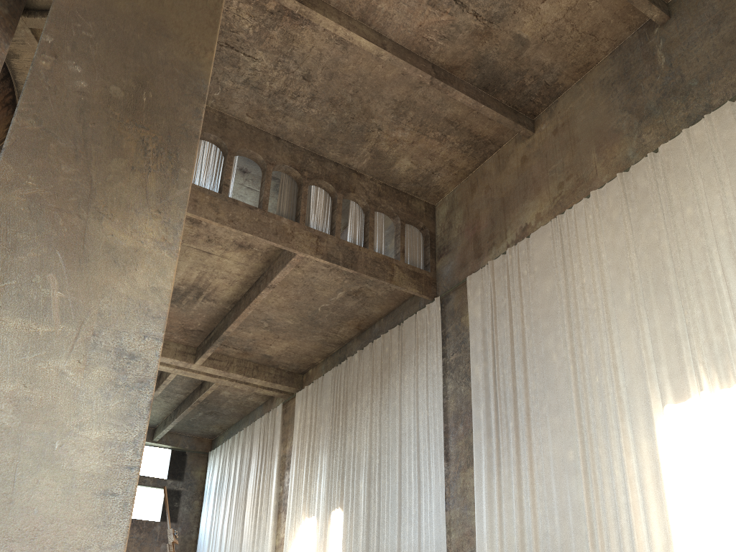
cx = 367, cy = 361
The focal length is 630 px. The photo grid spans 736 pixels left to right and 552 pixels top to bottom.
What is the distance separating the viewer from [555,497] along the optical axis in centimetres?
1026

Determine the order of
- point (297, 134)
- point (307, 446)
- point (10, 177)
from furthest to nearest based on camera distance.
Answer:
1. point (307, 446)
2. point (297, 134)
3. point (10, 177)

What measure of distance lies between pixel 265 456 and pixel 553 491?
13149mm

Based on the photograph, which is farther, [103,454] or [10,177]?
[10,177]

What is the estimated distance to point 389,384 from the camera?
15.7 metres

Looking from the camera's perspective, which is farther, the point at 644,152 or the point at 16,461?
the point at 644,152

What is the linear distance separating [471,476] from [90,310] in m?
9.85

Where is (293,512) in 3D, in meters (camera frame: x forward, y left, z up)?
(18.78, 2.21, -4.50)

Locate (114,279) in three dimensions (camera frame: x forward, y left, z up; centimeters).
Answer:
(379, 152, 49)

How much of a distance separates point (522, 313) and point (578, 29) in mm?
5218

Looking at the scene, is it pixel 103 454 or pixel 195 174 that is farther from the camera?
pixel 195 174

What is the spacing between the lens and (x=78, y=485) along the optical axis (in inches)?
130

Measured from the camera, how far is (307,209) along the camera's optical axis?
1433 cm

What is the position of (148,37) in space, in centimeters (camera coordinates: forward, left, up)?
(454, 158, 233)

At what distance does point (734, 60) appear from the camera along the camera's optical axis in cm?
952

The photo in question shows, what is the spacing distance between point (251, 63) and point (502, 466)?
29.9 ft

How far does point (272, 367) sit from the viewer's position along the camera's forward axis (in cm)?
2050

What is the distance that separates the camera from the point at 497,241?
13.6 meters

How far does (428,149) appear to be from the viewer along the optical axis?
47.2 feet

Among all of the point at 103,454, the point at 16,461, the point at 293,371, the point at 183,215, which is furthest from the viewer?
the point at 293,371

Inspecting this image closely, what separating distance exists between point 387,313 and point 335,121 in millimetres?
5215

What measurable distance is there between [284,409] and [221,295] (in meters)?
6.46

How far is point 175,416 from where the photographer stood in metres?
24.2
